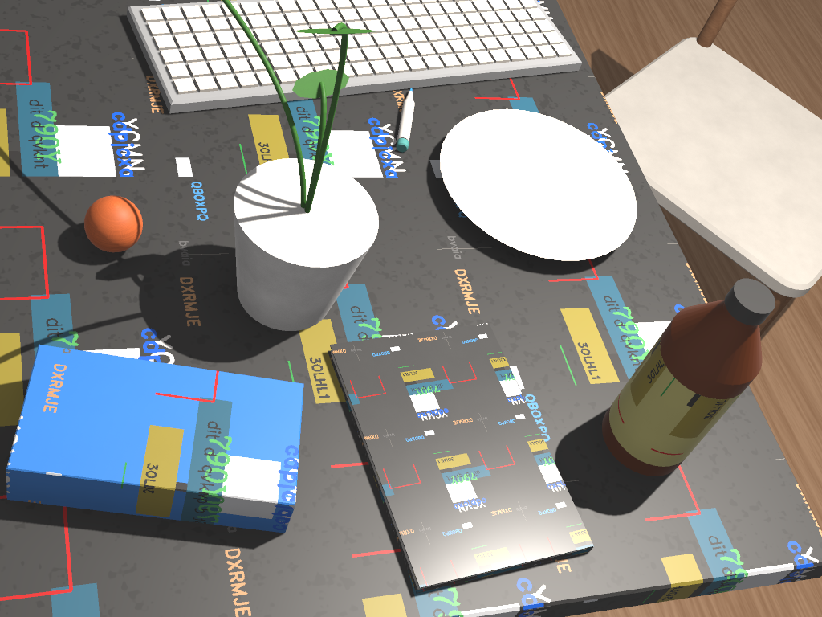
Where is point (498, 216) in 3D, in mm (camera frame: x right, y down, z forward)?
(77, -81, 983)

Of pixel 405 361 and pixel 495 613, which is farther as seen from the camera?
pixel 405 361

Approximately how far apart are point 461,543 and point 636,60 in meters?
2.139

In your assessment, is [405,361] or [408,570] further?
[405,361]

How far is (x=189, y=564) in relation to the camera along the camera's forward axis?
0.715m

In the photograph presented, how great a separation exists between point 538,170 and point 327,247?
0.318 metres

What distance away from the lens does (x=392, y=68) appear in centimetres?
105.3

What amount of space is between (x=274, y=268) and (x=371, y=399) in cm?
12.2

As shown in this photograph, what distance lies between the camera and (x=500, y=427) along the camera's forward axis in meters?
0.836

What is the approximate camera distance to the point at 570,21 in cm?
272.9

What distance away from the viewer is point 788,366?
2.185 m

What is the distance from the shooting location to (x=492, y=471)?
0.809 m

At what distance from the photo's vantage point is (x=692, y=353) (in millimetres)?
763

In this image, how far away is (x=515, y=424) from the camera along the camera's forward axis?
84.1 centimetres

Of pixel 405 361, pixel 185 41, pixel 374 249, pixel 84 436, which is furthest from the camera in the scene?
pixel 185 41

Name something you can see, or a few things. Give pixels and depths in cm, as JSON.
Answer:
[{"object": "pen", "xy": [405, 123], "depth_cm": 101.9}, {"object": "box", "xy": [157, 440], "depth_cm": 71.9}]

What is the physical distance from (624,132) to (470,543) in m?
1.112

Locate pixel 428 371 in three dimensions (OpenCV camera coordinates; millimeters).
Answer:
(13, 48, 851)
